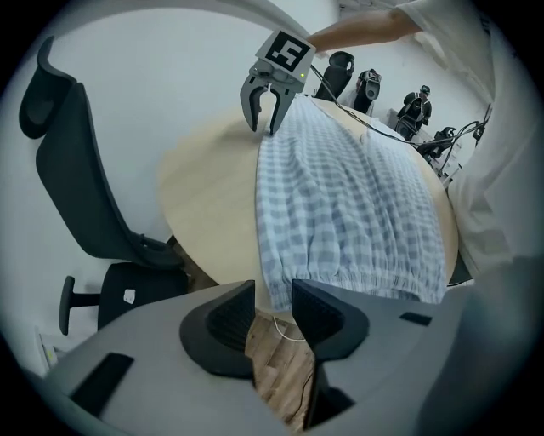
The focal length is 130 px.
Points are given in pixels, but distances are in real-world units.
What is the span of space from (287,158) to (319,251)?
0.566 feet

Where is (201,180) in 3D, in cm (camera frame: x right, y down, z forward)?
(-11.8, -6.1, 19.1)

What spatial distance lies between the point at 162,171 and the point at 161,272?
1.296ft

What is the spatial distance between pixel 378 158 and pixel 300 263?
30.8 cm

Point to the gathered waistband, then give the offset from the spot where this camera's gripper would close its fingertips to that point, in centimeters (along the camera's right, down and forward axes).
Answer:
(358,277), offset (8.9, 1.5, 1.3)

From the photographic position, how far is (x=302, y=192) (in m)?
0.18

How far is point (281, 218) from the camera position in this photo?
0.16m

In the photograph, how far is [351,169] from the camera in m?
0.22

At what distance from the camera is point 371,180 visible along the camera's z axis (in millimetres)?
196

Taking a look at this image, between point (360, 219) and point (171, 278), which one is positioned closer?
point (360, 219)

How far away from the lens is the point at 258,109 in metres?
0.23

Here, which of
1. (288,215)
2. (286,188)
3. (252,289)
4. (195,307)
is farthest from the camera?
(286,188)

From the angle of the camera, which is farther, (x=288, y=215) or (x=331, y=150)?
(x=331, y=150)

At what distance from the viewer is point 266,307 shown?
10.9 cm

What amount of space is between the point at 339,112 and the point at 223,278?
74.9 cm

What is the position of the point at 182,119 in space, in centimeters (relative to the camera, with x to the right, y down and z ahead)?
(-50.4, -54.4, 52.4)

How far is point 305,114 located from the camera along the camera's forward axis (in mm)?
384

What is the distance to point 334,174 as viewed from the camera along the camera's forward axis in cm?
21.0
